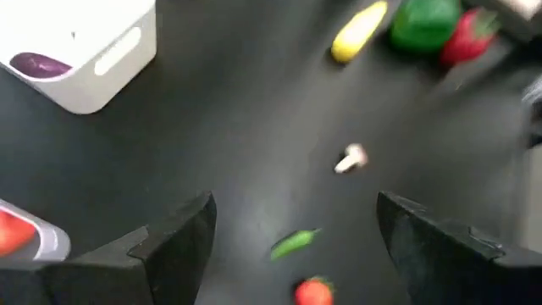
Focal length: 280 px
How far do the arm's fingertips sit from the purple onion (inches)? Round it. 12 in
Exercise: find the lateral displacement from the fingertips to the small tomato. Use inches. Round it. right: 1 in
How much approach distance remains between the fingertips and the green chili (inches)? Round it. 6 in
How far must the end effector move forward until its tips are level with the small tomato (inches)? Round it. 4 in
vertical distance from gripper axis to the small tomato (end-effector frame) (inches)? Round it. down: 6 in
